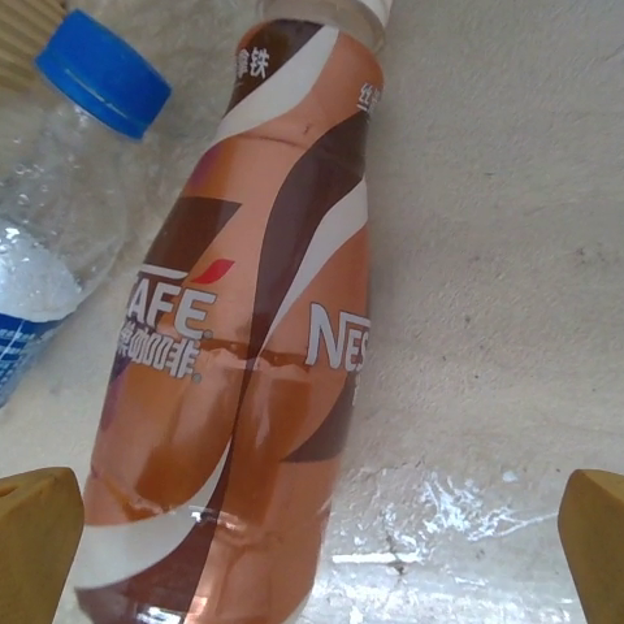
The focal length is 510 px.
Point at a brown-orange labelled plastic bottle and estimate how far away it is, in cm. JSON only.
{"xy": [248, 351], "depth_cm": 10.0}
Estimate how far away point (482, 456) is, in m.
0.143
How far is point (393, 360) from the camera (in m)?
0.148
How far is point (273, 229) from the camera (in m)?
0.105
